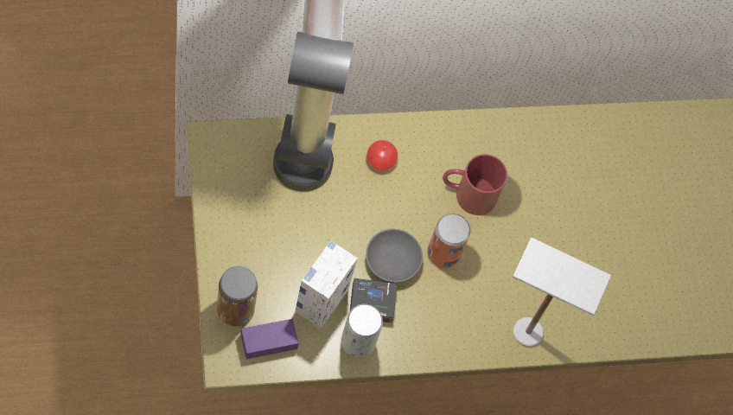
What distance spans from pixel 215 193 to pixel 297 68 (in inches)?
20.72

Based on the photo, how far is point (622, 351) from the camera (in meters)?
3.17

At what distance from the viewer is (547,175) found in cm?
330.5

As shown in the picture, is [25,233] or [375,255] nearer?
[375,255]

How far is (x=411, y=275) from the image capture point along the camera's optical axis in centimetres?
316.2

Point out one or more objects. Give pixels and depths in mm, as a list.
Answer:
- box (325, 284): 2984 mm

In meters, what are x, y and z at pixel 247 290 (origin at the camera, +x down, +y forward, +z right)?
(0.149, 2.987, -0.214)

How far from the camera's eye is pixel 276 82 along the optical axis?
3511mm

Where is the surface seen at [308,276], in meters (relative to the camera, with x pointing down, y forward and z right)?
(0.124, 2.987, -0.105)

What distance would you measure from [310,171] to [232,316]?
340mm

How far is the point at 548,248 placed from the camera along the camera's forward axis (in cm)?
290.8

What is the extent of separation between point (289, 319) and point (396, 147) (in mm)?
436

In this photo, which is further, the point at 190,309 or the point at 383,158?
the point at 190,309

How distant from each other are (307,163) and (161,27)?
3.874 feet

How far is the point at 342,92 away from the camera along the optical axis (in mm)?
2793

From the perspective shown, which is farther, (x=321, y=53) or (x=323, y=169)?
(x=323, y=169)

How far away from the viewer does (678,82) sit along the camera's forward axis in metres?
3.71

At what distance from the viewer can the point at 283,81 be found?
3.51 m
